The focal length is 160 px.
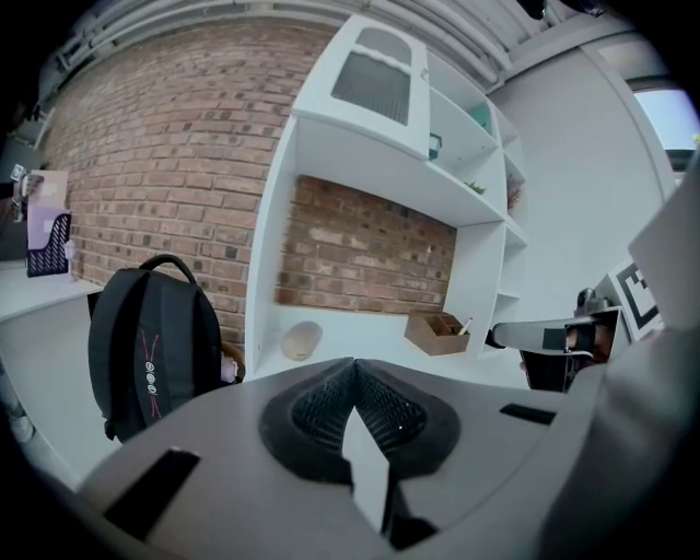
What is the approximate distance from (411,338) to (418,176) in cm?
54.0

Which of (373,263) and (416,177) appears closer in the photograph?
(416,177)

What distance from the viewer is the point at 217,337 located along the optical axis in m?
0.283

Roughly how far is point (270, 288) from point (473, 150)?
0.925m

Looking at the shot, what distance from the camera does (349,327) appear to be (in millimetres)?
571

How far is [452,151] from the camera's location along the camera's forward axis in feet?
1.818

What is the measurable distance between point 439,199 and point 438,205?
0.042 meters

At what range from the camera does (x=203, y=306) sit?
266 mm

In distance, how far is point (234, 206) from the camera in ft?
1.515

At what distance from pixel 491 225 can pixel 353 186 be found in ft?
1.743

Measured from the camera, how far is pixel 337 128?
0.262 m

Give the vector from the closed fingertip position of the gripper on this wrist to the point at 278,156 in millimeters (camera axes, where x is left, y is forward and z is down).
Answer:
(136, 124, -264)

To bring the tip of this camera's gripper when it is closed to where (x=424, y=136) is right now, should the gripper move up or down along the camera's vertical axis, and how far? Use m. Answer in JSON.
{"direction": "up", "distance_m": 0.380}

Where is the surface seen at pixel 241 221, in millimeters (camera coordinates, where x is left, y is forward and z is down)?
(372, 477, -191)

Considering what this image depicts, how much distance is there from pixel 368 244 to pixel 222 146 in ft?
2.207

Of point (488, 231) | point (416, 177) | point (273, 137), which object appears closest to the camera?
point (416, 177)

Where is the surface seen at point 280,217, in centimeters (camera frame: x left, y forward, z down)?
(16.9, 35.7, -14.4)

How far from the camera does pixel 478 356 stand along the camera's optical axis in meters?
0.482

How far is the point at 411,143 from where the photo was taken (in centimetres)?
28.4

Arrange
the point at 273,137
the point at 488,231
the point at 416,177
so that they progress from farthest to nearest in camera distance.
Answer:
the point at 488,231, the point at 273,137, the point at 416,177

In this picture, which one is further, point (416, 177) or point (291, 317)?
point (291, 317)

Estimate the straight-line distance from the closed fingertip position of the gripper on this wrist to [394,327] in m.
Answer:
0.551

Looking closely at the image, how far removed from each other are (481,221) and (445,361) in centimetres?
53.1

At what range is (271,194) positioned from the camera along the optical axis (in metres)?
0.240

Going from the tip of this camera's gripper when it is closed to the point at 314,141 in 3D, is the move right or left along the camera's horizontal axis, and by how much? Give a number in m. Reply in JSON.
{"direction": "left", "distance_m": 0.095}

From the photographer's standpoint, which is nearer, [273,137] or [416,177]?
[416,177]

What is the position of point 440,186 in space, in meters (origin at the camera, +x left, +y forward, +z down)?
(-0.245, 0.396, -0.257)
